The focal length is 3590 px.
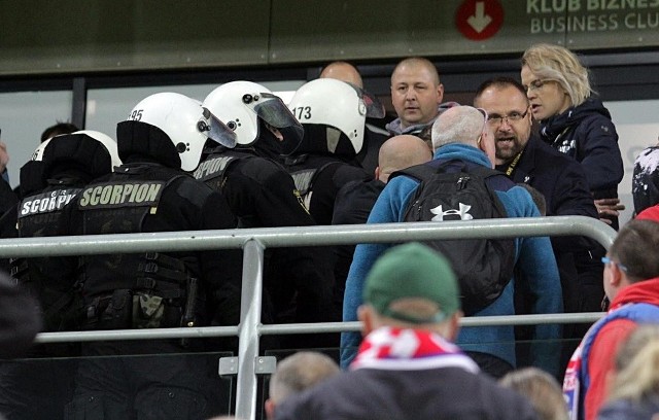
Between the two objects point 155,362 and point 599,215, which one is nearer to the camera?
point 155,362

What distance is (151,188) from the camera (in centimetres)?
1585

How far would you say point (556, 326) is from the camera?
14391 millimetres

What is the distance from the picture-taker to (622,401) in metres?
9.67

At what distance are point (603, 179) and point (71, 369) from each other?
12.5 ft

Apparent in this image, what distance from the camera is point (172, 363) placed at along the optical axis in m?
14.8

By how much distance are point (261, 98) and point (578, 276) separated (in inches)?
140

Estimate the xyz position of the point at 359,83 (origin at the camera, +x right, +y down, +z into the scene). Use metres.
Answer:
(0.18, -0.76, 21.55)

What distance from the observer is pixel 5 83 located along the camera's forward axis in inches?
1091

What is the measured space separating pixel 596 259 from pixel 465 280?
2.08 meters

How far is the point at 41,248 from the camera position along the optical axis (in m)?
15.3

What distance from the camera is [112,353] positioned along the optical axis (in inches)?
603

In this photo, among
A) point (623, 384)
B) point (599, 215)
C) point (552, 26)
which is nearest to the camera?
point (623, 384)

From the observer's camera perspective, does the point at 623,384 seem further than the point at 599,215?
No

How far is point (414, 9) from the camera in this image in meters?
25.9

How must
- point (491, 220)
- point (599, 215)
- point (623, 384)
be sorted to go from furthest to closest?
point (599, 215), point (491, 220), point (623, 384)

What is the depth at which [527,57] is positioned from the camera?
1853 centimetres

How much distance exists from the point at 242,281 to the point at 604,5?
34.7ft

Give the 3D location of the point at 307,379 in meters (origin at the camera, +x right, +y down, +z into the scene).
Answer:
(-0.07, 0.51, 10.77)

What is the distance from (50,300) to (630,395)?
6972 mm

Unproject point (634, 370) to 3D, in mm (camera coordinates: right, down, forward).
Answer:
(826, 433, 9719)

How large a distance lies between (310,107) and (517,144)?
6.94 ft

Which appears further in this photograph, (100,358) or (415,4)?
(415,4)
